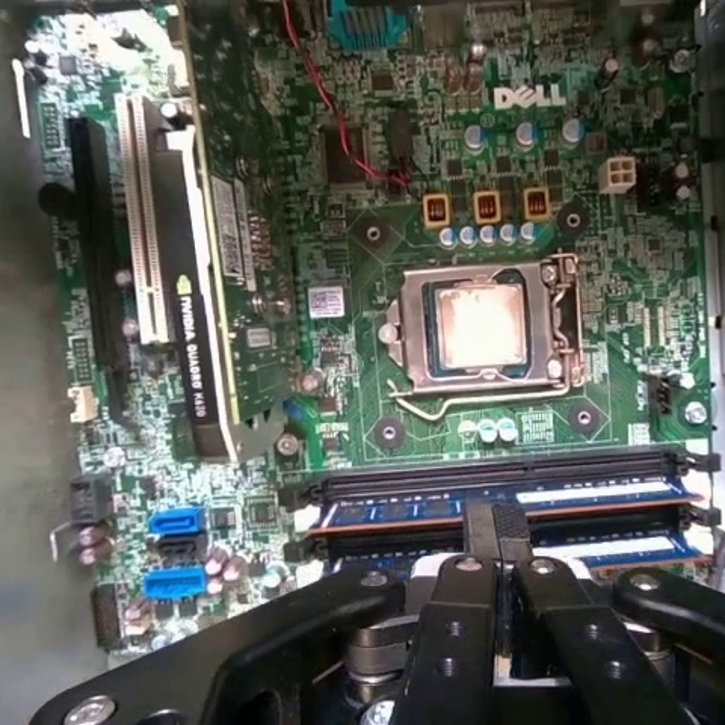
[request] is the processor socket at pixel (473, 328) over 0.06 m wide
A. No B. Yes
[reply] A.
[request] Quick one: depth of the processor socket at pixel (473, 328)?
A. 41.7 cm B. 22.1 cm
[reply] B.
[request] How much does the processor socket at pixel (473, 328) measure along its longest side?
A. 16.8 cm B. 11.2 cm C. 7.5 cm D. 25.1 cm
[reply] C.
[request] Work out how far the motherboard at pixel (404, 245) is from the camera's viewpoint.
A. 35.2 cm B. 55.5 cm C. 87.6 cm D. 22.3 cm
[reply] D.
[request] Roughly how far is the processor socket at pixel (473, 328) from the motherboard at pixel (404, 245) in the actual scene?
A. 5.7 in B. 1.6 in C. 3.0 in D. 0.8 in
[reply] B.
